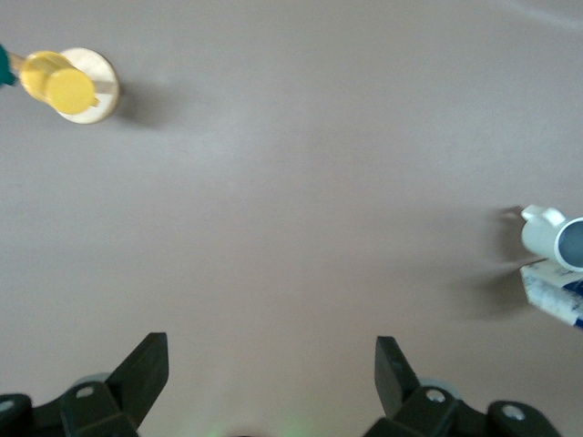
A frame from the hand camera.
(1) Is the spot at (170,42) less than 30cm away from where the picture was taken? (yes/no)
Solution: No
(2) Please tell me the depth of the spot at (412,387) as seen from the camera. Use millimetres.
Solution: 115mm or so.
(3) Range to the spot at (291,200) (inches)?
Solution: Somewhere near 25.7in.
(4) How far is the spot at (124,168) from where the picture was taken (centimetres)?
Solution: About 66.2cm.
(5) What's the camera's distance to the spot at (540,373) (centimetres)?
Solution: Approximately 67.3cm.
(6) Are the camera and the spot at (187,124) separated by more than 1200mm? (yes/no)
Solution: No
